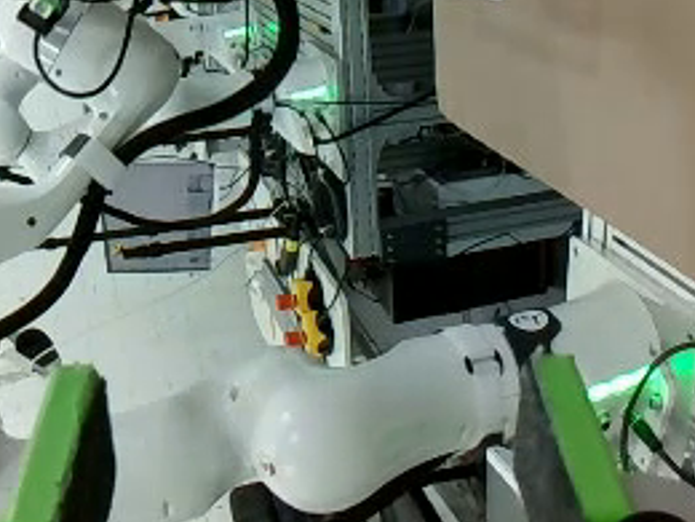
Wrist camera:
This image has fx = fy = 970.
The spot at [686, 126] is 0 centimeters above the table.
